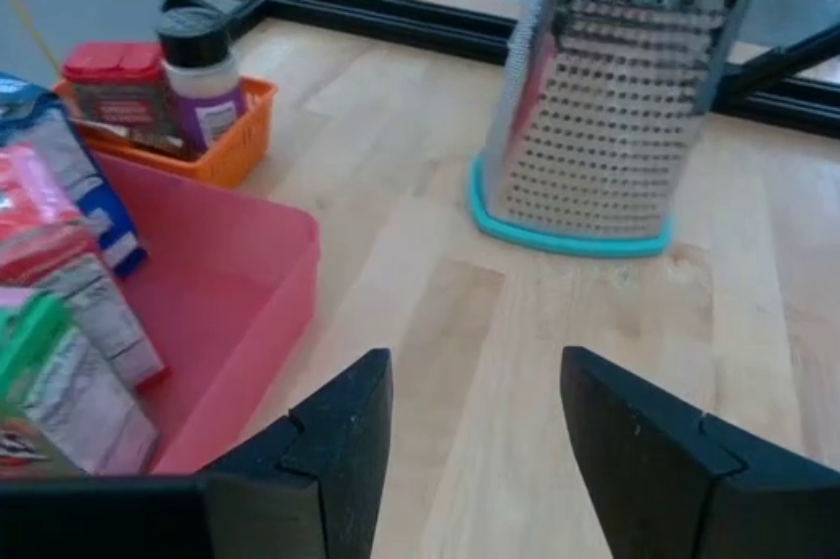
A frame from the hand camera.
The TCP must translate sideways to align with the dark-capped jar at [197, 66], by 160 mm left.
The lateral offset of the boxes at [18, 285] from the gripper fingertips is 164 mm left.
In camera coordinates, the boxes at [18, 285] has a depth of 195 mm.
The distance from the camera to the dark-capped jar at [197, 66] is 340 mm.
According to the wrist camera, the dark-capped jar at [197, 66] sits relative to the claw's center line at 67 mm up.
